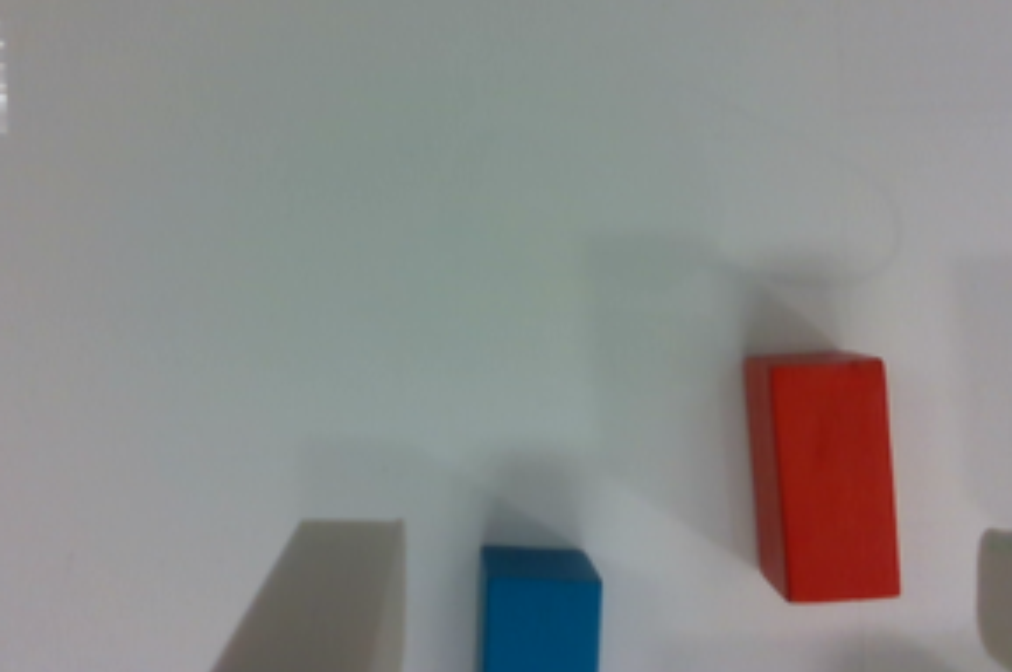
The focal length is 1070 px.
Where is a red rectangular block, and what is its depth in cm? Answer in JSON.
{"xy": [814, 404], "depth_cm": 26.7}
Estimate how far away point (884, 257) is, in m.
0.293
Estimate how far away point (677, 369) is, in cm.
29.4
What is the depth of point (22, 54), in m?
0.292
